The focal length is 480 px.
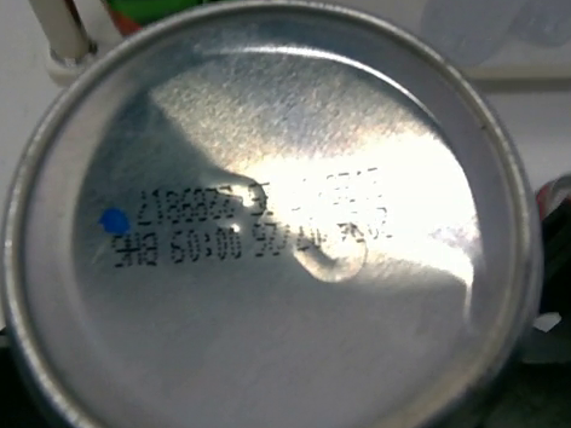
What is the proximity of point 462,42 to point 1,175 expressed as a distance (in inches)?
14.06

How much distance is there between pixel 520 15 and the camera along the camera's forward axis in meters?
0.36

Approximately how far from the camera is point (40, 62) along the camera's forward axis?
1.289ft

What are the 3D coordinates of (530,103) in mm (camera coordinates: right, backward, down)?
(229, -423, -103)

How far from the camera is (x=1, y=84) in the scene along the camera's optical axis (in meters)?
0.38

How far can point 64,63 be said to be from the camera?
319 mm

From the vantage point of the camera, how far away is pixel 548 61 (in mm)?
359

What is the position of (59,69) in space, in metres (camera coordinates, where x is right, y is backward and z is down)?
(-0.150, -0.319, -0.097)

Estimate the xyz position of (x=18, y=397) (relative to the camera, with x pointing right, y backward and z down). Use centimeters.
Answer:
(-1.8, -3.3, 1.2)

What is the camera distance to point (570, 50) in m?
0.37

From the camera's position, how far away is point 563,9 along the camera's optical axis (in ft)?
1.10

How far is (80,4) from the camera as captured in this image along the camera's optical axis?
13.43 inches

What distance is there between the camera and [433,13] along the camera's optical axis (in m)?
0.35
